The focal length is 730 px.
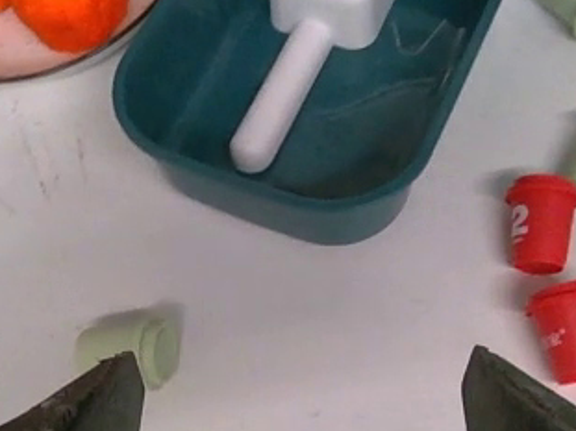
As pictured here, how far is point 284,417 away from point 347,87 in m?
0.193

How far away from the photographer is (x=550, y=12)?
43.5 centimetres

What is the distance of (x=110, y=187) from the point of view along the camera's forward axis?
1.343 ft

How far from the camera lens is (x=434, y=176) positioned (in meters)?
0.396

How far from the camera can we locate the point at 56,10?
16.07 inches

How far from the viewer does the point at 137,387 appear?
0.142 m

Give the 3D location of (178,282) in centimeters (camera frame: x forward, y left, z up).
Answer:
(37.8, 5.7, -3.5)

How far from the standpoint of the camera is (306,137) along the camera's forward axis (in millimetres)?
412

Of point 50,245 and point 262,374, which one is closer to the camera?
point 262,374

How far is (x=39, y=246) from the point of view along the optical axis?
39.5 cm

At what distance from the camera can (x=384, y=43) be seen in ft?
1.442

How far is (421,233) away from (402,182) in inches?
2.61

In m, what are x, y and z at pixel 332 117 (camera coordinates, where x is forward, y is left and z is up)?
(0.417, -0.025, 0.055)

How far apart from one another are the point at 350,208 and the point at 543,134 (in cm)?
14.6

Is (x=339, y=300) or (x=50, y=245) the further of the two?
(x=50, y=245)

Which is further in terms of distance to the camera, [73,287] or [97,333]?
[73,287]

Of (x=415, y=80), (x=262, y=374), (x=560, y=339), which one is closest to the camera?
(x=560, y=339)

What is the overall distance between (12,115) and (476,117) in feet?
0.900

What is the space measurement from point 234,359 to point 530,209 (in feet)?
0.526

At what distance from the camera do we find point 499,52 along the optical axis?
1.415 ft

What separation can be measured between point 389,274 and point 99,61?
0.225m

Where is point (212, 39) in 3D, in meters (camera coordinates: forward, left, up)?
(0.431, 0.045, 0.102)

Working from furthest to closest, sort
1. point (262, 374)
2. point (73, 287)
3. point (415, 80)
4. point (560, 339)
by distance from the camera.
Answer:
point (415, 80)
point (73, 287)
point (262, 374)
point (560, 339)
